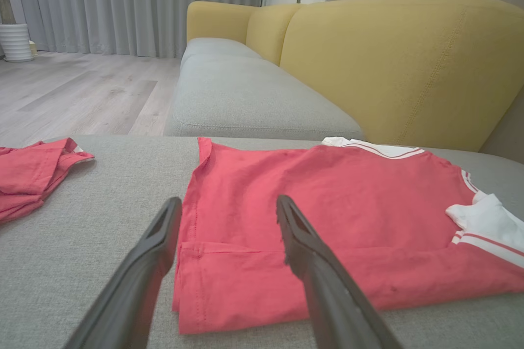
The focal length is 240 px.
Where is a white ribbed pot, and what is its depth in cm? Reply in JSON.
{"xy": [12, 33], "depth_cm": 236.2}
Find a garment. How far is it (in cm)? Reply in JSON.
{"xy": [374, 192], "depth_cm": 30.5}
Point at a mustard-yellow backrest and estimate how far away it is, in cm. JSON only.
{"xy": [418, 61], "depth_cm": 56.2}
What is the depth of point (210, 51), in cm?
161.4
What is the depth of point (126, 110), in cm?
155.9
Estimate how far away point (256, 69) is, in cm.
106.2
